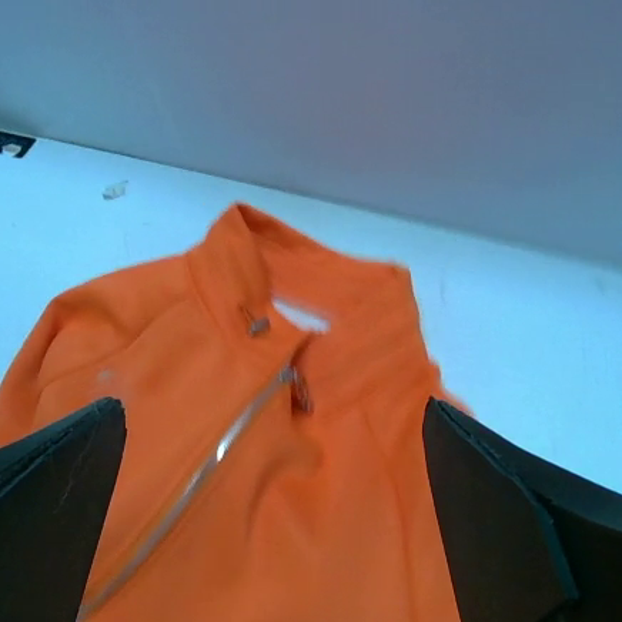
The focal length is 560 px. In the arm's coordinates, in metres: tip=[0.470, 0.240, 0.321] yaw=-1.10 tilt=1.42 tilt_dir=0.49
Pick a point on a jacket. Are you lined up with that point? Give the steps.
Jacket: pixel (311, 485)
Going straight down, the gripper lands at: (351, 570)
Offset right in the picture: about -0.027 m
Offset up in the picture: about 0.061 m
Picture right, in the arm's axes = (cos(yaw), sin(yaw)) = (cos(-1.10), sin(-1.10)) = (0.454, -0.891)
Picture up, in the arm's axes = (-sin(yaw), cos(yaw)) = (0.891, 0.454)
Move = offset right * picture right + offset up * picture up = -0.027 * (0.454, -0.891) + 0.061 * (0.891, 0.454) = (0.042, 0.052) m
Target = tip + move = (0.470, 0.240) + (0.042, 0.052) = (0.512, 0.292) m
Length of the move = sqrt(0.042^2 + 0.052^2) = 0.067 m
Lined up (within 0.02 m)? 0.067 >= 0.02, so no
